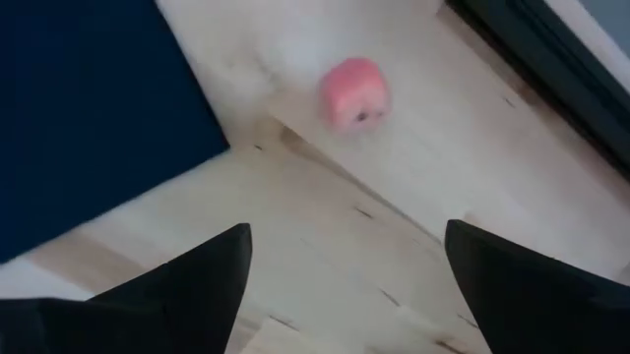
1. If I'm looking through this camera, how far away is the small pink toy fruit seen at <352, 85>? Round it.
13 cm
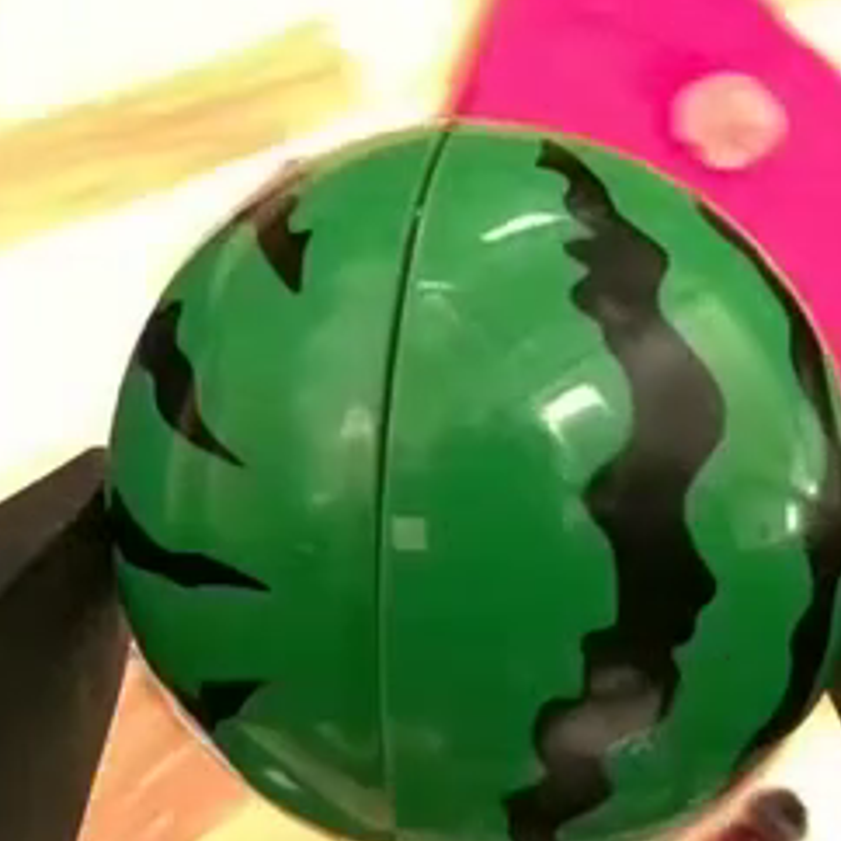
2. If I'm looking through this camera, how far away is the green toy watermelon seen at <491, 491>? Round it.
7 cm
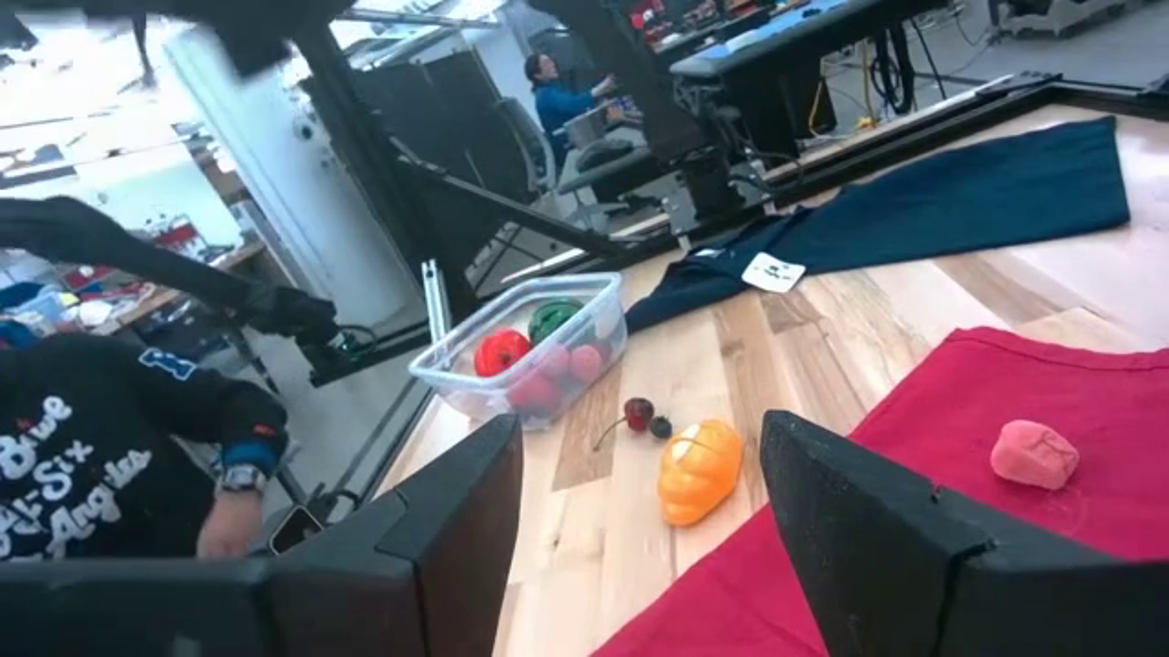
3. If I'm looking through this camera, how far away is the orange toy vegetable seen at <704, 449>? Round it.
33 cm
